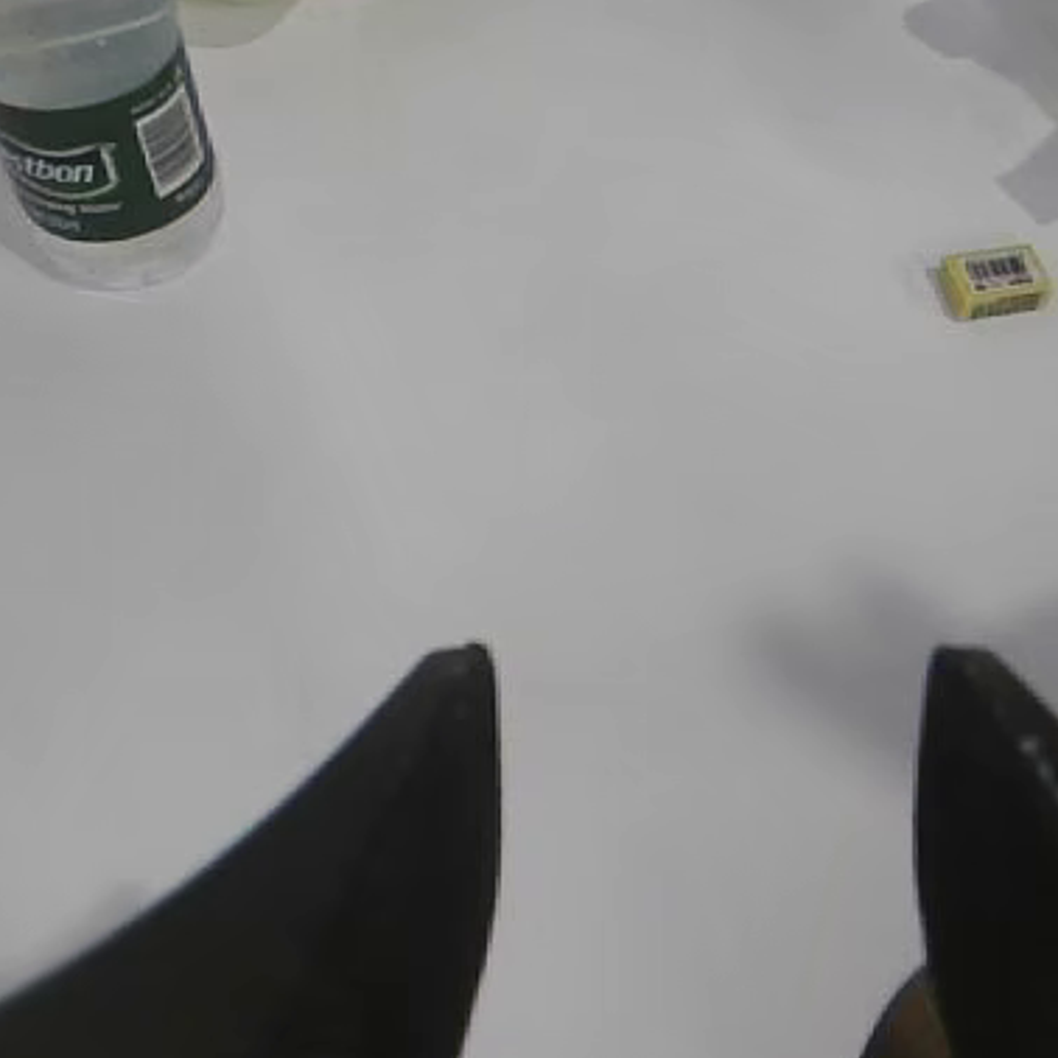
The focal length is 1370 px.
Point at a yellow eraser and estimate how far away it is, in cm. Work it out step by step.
Position in the image: (1003, 281)
Edge pixels: (945, 289), (1047, 275)
Span in pixels = √((1047 − 945)² + (289 − 275)²) = 103 px
Actual span ≈ 3.4 cm
Depth = focal length × actual span ÷ span in pixels = 1370 × 3.4 ÷ 103 = 45.2 cm
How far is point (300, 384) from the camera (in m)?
0.412
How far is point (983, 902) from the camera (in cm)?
9.9
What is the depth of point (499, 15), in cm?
52.3
